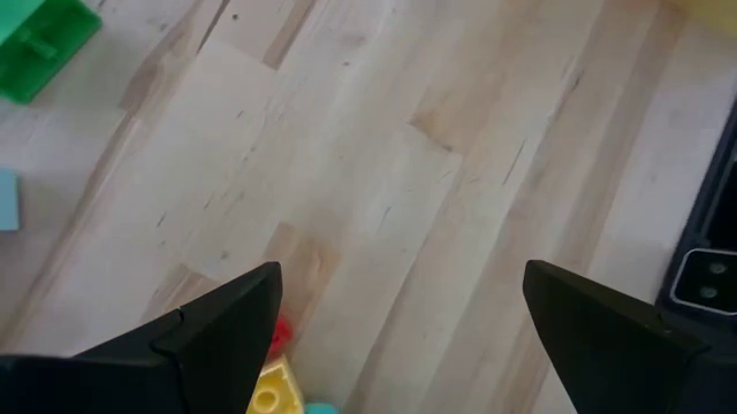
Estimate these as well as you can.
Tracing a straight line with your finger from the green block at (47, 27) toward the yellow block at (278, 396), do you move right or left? Right
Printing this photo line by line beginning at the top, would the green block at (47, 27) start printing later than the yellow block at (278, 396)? No
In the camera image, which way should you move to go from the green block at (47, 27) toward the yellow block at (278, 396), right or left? Right
